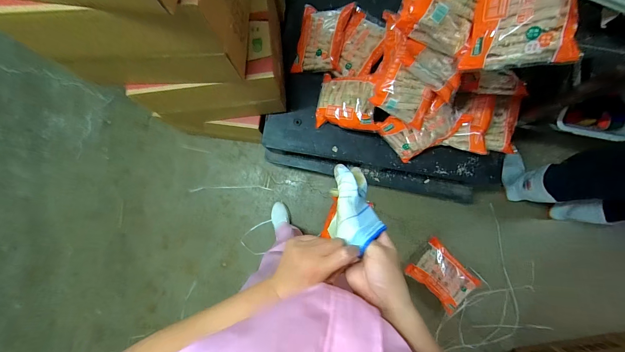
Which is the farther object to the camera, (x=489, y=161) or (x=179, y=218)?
(x=179, y=218)

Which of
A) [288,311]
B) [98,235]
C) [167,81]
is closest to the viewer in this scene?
[288,311]

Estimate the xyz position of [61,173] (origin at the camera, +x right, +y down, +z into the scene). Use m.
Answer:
(-1.360, -0.012, 1.467)

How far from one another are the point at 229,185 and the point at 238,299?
1.13 meters

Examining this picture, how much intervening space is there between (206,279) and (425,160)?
123.5 centimetres

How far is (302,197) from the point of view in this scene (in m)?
1.45

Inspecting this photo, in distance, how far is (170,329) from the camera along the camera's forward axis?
1.104 feet

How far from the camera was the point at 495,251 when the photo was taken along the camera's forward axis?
4.436 feet

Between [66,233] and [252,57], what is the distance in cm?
138.3

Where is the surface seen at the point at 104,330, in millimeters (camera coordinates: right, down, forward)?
(-1081, 801, 1408)

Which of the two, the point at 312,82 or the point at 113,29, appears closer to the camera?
the point at 113,29

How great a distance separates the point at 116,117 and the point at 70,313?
3.429 ft

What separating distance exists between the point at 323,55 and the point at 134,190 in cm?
117.8

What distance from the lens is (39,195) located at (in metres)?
1.46

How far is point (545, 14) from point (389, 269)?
66.9 cm

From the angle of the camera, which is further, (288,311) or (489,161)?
(489,161)

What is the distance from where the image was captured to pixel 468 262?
1.39 metres

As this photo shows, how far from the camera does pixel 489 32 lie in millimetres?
634

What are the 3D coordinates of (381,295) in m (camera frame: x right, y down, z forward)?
(0.086, 0.149, 0.338)

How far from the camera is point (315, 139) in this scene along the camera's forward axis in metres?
1.15

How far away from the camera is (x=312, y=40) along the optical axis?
1.12 meters

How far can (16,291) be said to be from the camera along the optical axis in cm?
139.6

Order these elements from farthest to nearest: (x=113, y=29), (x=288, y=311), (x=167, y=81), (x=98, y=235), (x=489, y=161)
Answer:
(x=98, y=235) > (x=489, y=161) > (x=167, y=81) > (x=113, y=29) > (x=288, y=311)
